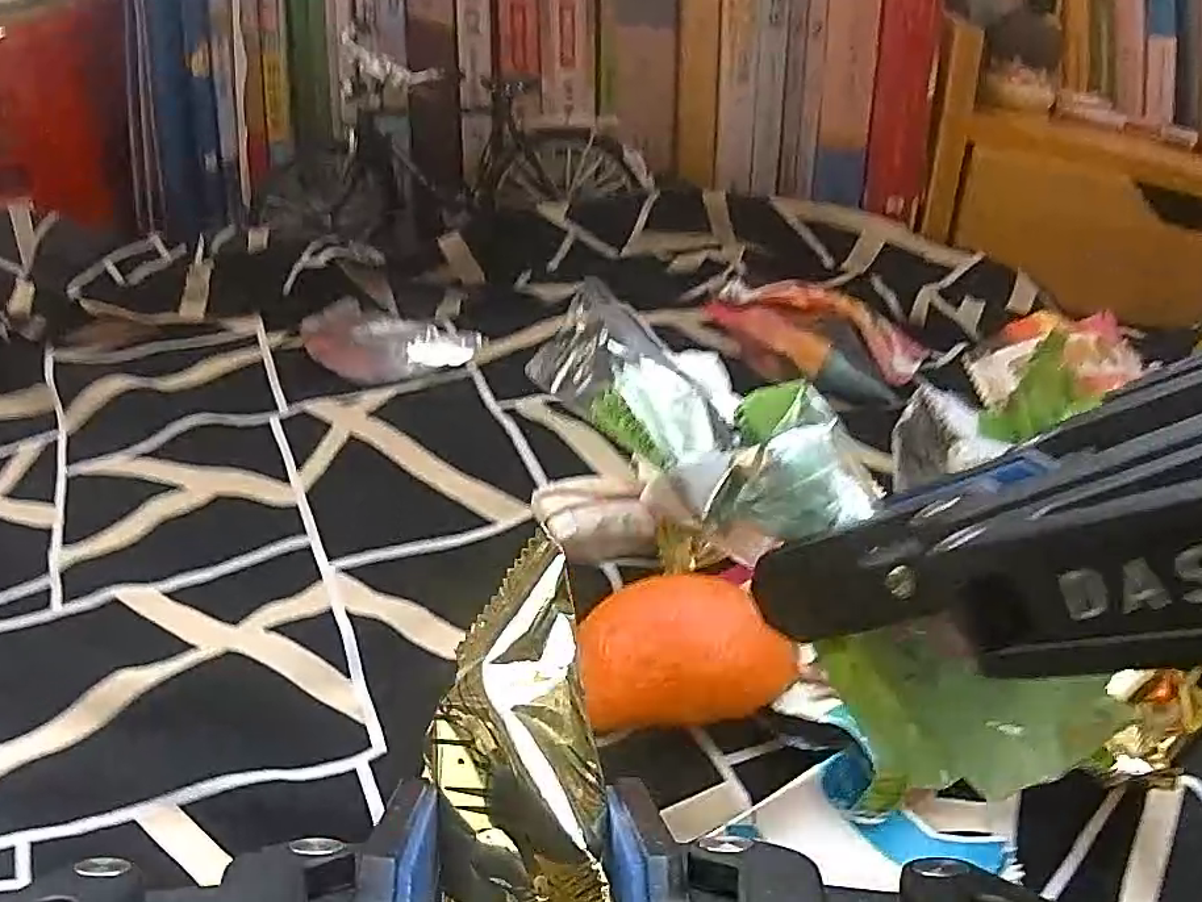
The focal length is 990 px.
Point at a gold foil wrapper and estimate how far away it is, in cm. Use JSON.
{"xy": [508, 755], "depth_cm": 15.1}
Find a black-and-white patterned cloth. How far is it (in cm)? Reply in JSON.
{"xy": [62, 564], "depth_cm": 27.9}
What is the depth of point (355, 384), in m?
0.35
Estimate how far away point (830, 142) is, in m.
0.39
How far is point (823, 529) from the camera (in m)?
0.17
